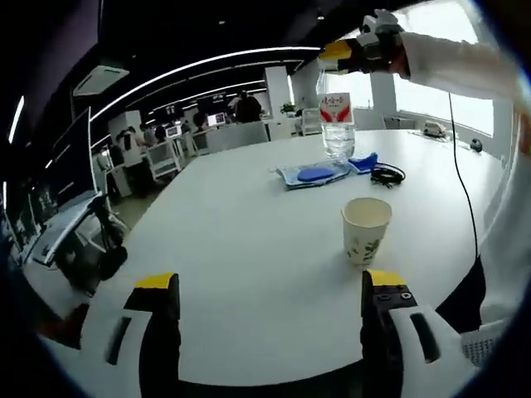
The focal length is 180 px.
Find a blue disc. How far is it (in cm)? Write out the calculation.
Position in the image: (319, 173)
Edges: (297, 176), (334, 172)
Size in the image = √((334 − 297)² + (176 − 172)²) = 37 px
Physical size ≈ 10.8 cm
Depth = focal length × physical size ÷ size in the image = 180 × 10.8 ÷ 37 = 52.5 cm
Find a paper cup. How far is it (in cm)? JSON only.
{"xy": [366, 215], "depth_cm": 22.7}
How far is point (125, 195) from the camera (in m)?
2.893
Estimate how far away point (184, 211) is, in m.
0.441
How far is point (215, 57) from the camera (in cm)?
290.6
